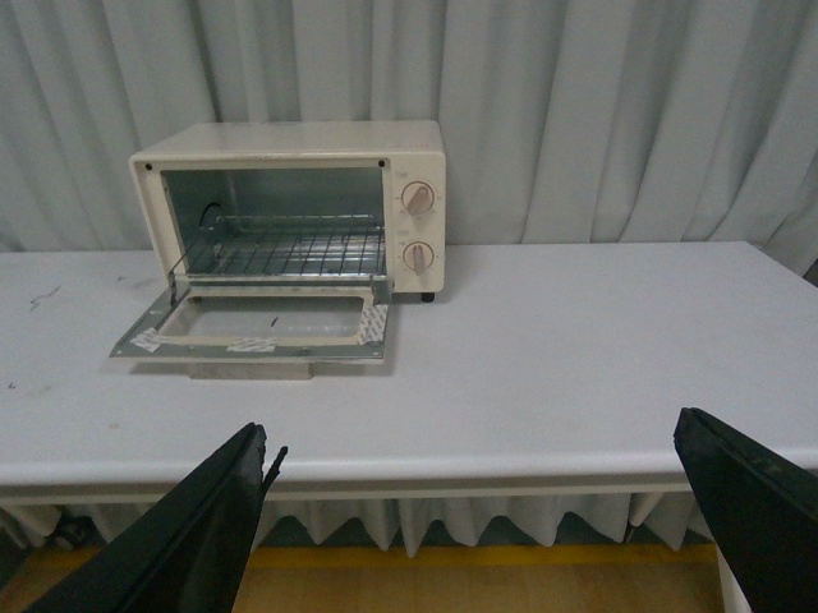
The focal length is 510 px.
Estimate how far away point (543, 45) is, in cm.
67.1
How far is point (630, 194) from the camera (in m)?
0.780
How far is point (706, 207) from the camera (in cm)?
78.5
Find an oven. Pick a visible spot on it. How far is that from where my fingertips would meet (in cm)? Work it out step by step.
Where the fingertips would meet: at (449, 426), depth: about 10.0 cm
Oven: at (288, 229), depth: about 76.7 cm
Forward = object depth - fingertip depth = 76.7 - 10.0 = 66.7 cm
Right of the fingertips: about -19.1 cm
Down from the fingertips: about -14.8 cm
Straight-line distance = sqrt(forward^2 + right^2 + down^2) = sqrt(66.7^2 + (-19.1)^2 + (-14.8)^2) = 70.9 cm
